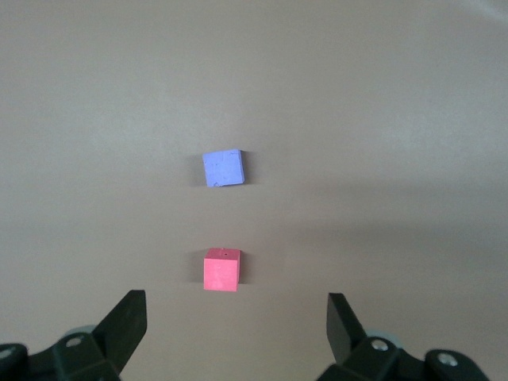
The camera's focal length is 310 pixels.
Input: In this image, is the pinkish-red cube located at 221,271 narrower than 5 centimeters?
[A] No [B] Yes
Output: [A]
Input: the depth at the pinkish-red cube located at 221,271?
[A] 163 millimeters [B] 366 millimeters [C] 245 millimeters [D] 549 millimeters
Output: [D]
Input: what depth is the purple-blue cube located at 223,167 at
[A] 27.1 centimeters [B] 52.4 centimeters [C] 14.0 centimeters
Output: [B]
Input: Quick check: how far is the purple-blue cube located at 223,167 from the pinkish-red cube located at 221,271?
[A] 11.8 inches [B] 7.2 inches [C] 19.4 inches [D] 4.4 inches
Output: [B]
